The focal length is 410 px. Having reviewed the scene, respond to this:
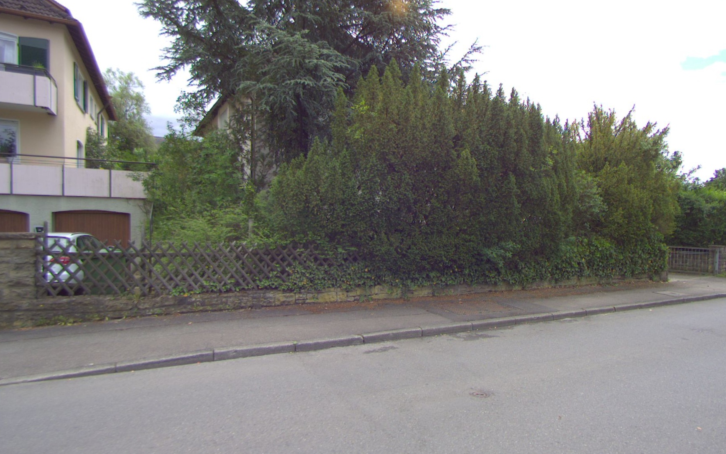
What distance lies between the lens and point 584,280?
1122 centimetres

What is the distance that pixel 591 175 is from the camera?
1139 centimetres

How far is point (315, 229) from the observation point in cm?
747

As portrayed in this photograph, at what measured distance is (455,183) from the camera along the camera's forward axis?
9218 mm

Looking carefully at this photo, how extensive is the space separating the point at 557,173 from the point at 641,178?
409cm

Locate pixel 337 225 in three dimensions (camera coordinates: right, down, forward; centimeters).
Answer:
(-46, -3, 749)

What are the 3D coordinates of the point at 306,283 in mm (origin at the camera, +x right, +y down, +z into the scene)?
(-1026, 984, 7446)

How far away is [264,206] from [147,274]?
8.92 feet

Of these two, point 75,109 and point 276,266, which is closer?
point 276,266

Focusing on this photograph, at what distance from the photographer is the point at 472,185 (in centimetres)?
821

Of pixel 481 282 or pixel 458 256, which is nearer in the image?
pixel 458 256

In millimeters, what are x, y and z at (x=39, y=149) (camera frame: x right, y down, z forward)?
(-11111, -2554, 14201)

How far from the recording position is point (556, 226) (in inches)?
383

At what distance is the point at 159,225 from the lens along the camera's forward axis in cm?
1042

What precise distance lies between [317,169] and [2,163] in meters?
11.4

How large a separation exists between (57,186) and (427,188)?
1218cm

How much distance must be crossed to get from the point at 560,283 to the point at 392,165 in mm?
5994

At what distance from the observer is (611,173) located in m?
11.2

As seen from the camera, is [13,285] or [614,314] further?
[614,314]

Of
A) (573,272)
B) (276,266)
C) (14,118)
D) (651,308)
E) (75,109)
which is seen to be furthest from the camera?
(75,109)

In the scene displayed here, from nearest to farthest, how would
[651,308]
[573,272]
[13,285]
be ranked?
[13,285]
[651,308]
[573,272]

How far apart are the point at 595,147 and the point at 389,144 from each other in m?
8.16

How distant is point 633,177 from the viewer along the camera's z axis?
39.2 ft
